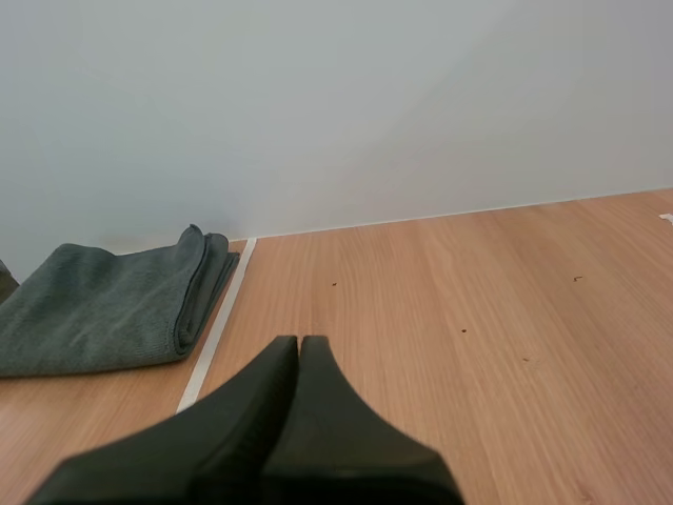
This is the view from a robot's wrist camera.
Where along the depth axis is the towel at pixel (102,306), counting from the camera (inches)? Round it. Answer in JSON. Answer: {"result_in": 15}
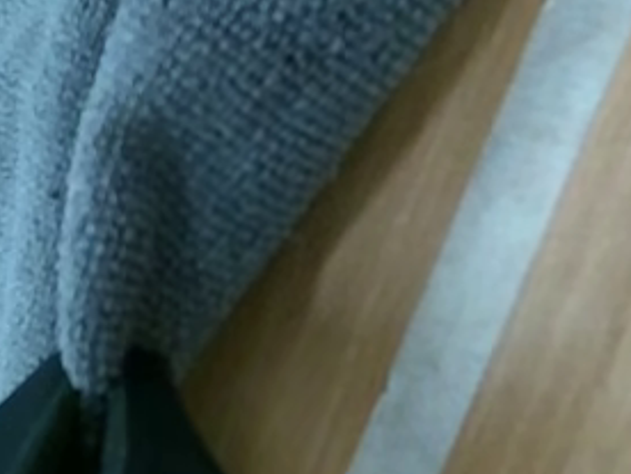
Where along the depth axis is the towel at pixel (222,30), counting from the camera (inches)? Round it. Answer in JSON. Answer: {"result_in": 4}
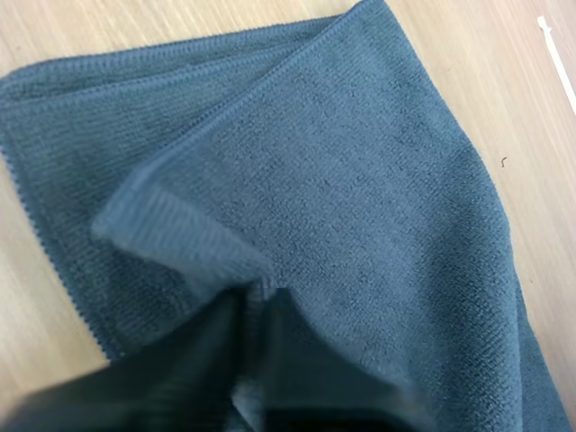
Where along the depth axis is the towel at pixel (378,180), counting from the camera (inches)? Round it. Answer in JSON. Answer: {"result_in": 7}
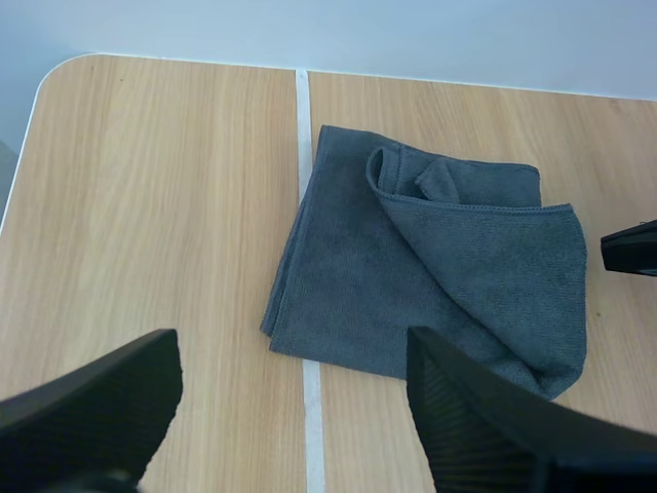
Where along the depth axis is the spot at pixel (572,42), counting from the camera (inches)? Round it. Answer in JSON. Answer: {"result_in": 14}
